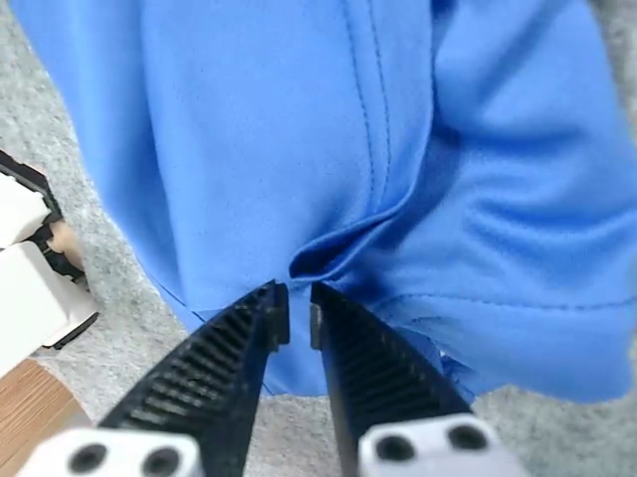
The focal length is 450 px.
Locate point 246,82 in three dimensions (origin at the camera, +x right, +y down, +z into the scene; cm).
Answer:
(-1.7, -3.8, 11.6)

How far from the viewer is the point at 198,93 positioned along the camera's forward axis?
12.3cm

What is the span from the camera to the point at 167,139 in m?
0.135

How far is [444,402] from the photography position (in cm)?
8.5

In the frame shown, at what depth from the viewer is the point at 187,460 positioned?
72 mm

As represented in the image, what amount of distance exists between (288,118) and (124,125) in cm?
5.3

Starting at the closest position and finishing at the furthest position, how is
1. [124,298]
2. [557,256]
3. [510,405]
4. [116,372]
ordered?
[557,256] < [510,405] < [124,298] < [116,372]

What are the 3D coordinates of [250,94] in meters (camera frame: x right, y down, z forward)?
(-0.016, -0.036, 0.116)

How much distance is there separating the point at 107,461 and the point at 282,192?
7.6cm

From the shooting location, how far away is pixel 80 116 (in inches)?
5.36

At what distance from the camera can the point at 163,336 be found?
8.58 inches

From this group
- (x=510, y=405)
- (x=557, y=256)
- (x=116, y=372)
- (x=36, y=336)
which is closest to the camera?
(x=557, y=256)

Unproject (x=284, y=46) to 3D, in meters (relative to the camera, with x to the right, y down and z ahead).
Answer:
(-0.007, -0.044, 0.106)

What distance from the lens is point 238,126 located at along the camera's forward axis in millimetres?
122

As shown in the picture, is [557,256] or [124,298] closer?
[557,256]

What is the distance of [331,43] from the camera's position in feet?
0.333

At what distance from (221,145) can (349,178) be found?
0.038 metres

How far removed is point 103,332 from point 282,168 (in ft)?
0.555

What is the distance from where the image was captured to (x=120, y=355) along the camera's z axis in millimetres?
244

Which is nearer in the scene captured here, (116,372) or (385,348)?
(385,348)

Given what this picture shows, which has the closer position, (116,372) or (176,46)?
(176,46)

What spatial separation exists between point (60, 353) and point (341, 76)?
256 mm

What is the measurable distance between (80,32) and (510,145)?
112 mm
